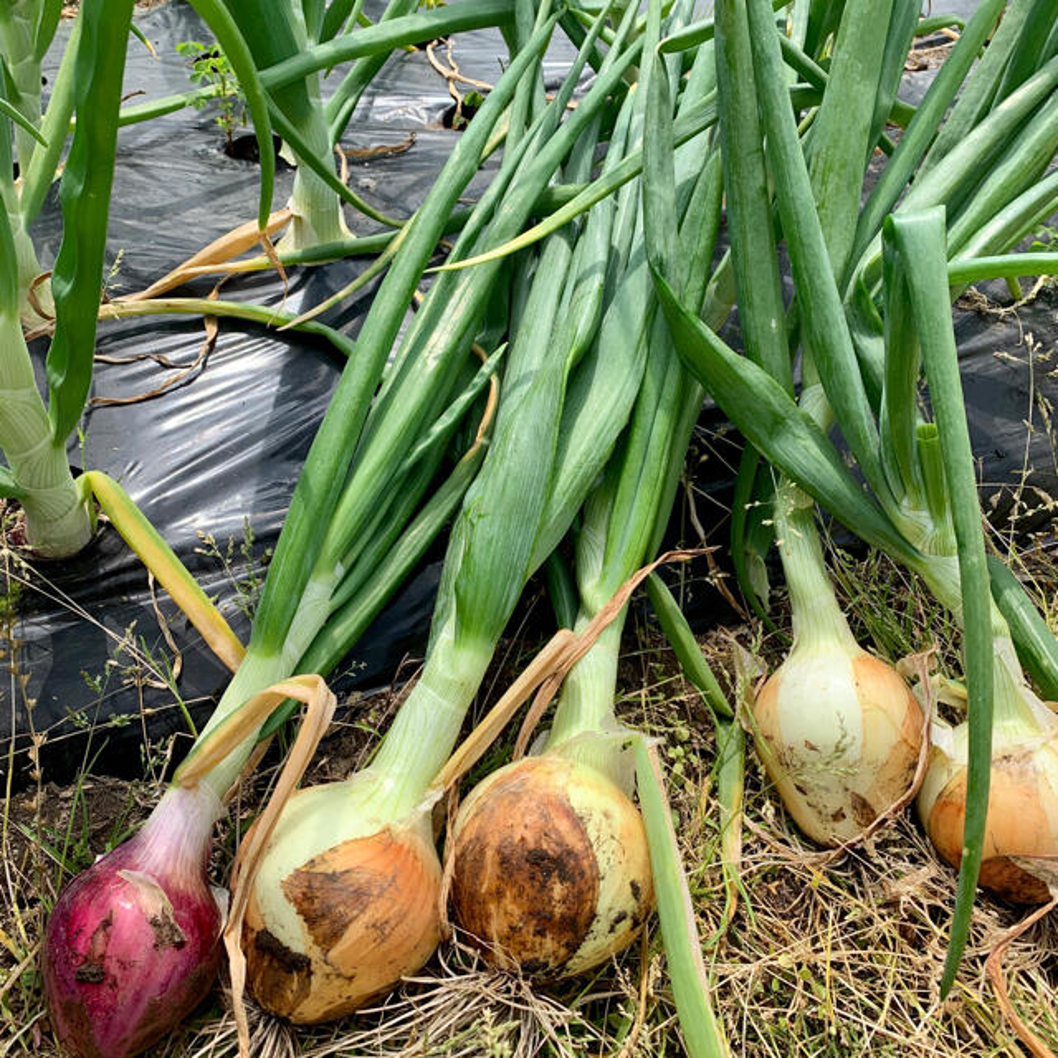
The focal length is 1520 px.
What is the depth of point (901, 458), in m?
0.64
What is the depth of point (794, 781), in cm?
67.8
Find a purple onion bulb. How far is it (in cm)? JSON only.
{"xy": [136, 934], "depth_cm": 59.0}
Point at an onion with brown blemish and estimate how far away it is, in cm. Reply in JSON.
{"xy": [832, 703], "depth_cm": 66.0}
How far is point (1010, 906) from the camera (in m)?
0.67
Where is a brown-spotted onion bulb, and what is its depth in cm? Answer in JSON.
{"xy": [551, 863], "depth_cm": 60.1}
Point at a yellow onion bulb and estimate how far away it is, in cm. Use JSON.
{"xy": [339, 903], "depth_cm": 59.4}
